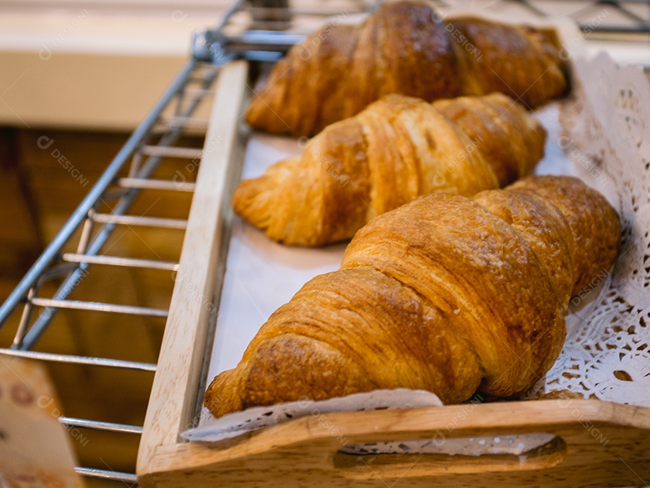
| the golden brown croissant at column 435, row 301 physical width | 69 millimetres |
| longest side of the golden brown croissant at column 435, row 301 | 160 millimetres |
| camera depth of the golden brown croissant at column 435, row 301 | 317 millimetres |
